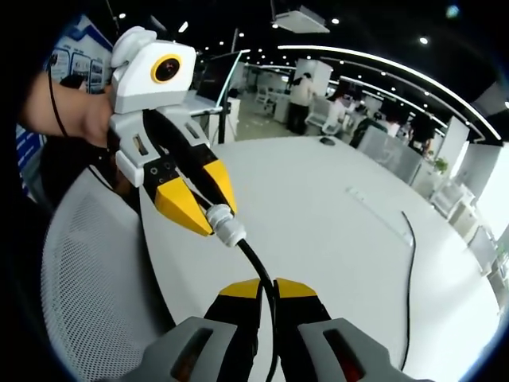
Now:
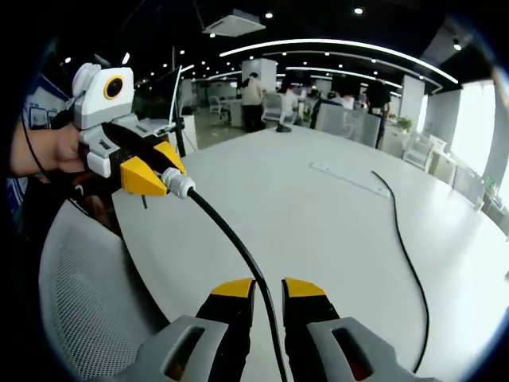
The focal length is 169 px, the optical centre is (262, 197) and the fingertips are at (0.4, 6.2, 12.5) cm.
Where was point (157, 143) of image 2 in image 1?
[208, 161]
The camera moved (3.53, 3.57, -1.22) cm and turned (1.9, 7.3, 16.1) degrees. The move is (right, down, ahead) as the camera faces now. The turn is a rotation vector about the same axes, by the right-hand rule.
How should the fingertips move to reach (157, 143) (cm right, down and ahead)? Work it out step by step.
In image 1: (208, 161)
Lens distortion: too large to triangulate
Estimated depth ≈ 14.3 cm
Right of the camera ≈ -10.9 cm
Down from the camera ≈ -5.6 cm
From the fingertips = (right, down, depth) - fingertips = (-10.9, -5.6, 14.3) - (0.4, 6.2, 12.5) = (-11.3, -11.8, 1.8) cm
Would the fingertips close on that exact spot? no
